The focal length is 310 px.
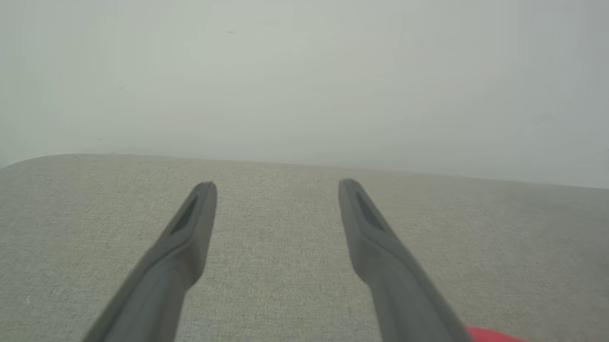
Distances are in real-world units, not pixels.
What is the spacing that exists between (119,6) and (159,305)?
60.7 cm

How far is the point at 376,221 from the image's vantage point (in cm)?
8.7

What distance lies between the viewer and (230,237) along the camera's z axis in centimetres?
29.8

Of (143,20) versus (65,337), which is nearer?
(65,337)

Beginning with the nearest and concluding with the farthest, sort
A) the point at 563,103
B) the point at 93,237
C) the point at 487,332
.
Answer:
the point at 487,332, the point at 93,237, the point at 563,103

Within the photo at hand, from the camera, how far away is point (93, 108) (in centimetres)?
58.4

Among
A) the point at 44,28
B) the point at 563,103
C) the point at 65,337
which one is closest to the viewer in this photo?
the point at 65,337

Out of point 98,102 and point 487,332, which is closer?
point 487,332

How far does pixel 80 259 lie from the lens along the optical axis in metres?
0.256

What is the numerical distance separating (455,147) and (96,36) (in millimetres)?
731

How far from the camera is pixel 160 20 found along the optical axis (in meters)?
0.515

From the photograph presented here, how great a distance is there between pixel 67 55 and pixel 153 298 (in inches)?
26.19

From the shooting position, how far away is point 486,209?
398 millimetres

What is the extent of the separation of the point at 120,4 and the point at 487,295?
2.145ft

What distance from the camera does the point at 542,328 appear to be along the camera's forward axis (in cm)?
24.7

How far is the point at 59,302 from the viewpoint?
0.219 m

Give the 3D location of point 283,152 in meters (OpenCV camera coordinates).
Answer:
(-0.046, -0.040, 0.649)

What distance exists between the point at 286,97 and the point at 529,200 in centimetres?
42.5

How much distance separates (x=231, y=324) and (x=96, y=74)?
1.828 ft

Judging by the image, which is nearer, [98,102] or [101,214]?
[101,214]

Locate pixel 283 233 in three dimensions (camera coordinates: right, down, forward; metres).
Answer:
(-0.021, 0.063, 0.312)

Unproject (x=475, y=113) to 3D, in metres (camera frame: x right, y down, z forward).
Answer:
(0.347, -0.117, 0.634)

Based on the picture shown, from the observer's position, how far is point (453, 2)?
0.530 metres
